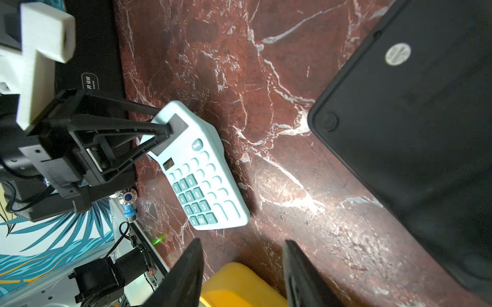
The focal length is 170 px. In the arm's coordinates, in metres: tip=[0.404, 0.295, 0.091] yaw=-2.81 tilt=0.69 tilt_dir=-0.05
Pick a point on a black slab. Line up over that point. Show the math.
Black slab: at (412, 132)
Spot straight below the gripper: (295, 195)
Error right in the image: about 0.064 m
Error up in the image: about 0.060 m
Image right, in the arm's axes = (cos(yaw), sin(yaw)) = (cos(-2.81), sin(-2.81)) = (-0.946, -0.326)
Image up, in the arm's axes = (-sin(yaw), cos(yaw)) = (0.326, -0.946)
Move = error right * image right + error up * image up = 0.064 * (-0.946, -0.326) + 0.060 * (0.326, -0.946) = (-0.041, -0.078) m
Goal = tip + move = (0.404, 0.295) + (-0.041, -0.078) = (0.363, 0.217) m
Distance to move = sqrt((-0.041)^2 + (-0.078)^2) = 0.088 m
Lined up before the move (within 0.02 m)? 0.088 >= 0.02, so no
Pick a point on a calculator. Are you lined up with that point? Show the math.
Calculator: at (201, 170)
Spot straight below the gripper: (295, 195)
Error right in the image: about -0.098 m
Error up in the image: about 0.008 m
Image right, in the arm's axes = (cos(yaw), sin(yaw)) = (cos(-2.81), sin(-2.81)) = (-0.946, -0.326)
Image up, in the arm's axes = (-sin(yaw), cos(yaw)) = (0.326, -0.946)
Move = error right * image right + error up * image up = -0.098 * (-0.946, -0.326) + 0.008 * (0.326, -0.946) = (0.095, 0.024) m
Goal = tip + move = (0.404, 0.295) + (0.095, 0.024) = (0.499, 0.319) m
Distance to move = sqrt(0.095^2 + 0.024^2) = 0.098 m
Lined up (within 0.02 m)? 0.098 >= 0.02, so no
